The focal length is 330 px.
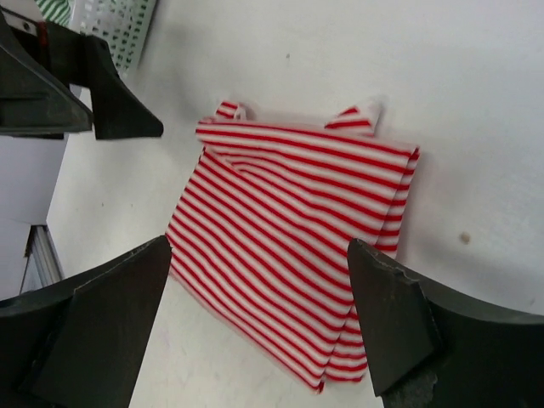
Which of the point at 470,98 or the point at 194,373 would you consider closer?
the point at 470,98

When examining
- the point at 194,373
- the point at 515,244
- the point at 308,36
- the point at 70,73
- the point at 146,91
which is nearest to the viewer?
the point at 515,244

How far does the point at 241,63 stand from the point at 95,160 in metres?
0.383

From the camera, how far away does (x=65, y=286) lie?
89 mm

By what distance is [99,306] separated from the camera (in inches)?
3.50

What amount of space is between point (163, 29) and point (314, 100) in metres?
0.302

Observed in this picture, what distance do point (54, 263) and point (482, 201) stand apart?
0.794 m

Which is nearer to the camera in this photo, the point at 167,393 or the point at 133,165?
the point at 167,393

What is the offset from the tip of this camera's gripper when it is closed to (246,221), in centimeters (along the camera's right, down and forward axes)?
(-1.5, -0.6, 12.7)

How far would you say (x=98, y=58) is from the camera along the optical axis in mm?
316

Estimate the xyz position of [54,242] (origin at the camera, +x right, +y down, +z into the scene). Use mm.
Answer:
(-472, 73, 716)

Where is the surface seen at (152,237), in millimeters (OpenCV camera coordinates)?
(-156, 37, 433)

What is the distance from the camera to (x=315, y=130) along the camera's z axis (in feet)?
0.761

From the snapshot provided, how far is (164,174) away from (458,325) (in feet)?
1.326

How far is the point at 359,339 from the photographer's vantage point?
0.710ft

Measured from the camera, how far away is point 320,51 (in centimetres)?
27.1

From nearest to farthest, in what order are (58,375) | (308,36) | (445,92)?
(58,375) → (445,92) → (308,36)

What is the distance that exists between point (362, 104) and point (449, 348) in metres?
0.197

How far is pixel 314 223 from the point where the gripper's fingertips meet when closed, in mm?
90

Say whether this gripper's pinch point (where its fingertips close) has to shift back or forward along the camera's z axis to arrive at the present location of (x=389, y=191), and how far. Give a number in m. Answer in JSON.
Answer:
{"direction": "forward", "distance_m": 0.050}

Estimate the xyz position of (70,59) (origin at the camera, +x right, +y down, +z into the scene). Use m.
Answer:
(-0.185, -0.138, 0.302)

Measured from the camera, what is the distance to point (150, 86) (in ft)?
1.527

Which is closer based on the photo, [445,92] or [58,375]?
[58,375]

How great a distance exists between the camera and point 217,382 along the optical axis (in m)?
0.329

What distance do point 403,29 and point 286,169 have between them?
0.125 metres

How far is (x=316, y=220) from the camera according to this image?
0.232 m

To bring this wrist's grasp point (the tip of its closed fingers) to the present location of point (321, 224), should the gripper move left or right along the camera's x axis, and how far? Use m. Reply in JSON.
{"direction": "right", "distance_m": 0.040}
